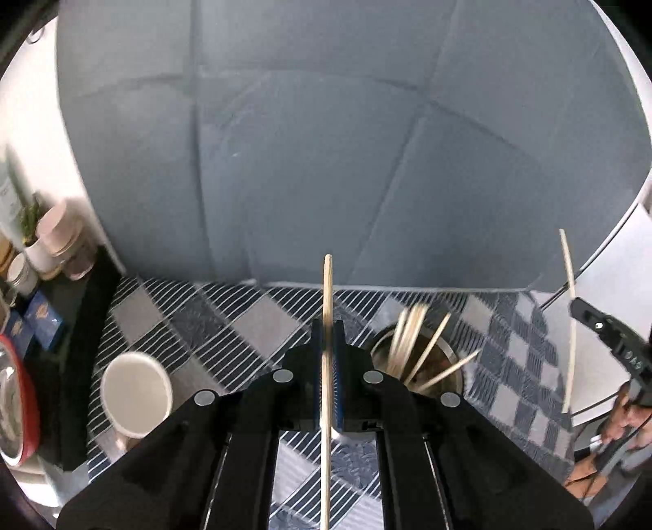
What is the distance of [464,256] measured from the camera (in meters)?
0.374

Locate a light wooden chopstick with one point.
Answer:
[327, 294]

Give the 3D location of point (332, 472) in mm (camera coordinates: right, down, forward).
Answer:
(10, 265, 241)

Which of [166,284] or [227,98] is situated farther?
[166,284]

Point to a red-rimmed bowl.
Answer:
(20, 403)

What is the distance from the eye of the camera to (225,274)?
0.361 m

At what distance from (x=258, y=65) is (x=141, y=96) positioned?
114mm

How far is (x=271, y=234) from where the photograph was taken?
0.994 feet

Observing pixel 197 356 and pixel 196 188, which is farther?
pixel 197 356

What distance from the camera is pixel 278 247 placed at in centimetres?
32.4

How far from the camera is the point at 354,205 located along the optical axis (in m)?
0.276

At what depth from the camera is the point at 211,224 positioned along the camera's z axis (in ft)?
0.923

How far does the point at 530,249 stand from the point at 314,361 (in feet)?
1.655

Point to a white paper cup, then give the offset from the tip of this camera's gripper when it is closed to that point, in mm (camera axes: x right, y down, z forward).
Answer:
(136,393), offset (-226, 119, 77)

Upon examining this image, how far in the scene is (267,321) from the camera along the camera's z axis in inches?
14.08

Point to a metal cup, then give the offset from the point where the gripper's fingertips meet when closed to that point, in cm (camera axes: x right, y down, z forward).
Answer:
[431, 362], offset (10.9, 6.3, 9.4)

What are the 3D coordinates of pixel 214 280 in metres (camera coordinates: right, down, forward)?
(-0.173, 0.023, 0.370)

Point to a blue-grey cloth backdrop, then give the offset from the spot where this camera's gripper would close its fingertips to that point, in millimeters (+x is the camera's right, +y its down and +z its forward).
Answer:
[326,142], offset (2, -148, 81)

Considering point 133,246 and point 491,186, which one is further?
point 133,246

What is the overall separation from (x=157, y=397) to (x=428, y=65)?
0.427m

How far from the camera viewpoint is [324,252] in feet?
1.117

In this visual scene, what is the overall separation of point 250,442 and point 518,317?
66.5cm
